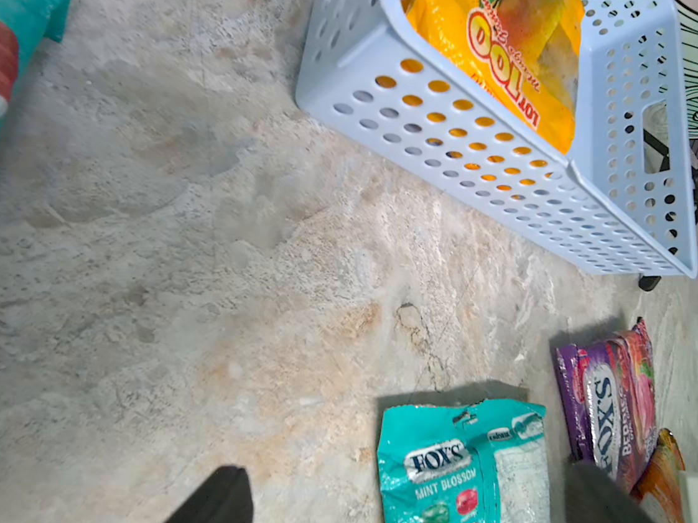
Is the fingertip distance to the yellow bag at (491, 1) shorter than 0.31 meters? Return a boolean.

True

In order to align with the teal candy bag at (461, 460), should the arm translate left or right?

Right

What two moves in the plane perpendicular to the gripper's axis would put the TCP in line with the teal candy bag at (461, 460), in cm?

Right: 3.1 centimeters, down: 11.6 centimeters

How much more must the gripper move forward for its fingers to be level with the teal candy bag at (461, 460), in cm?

Around 9.6 centimeters

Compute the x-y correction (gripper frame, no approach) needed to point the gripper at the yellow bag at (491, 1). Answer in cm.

Right: 4.7 centimeters, up: 9.8 centimeters

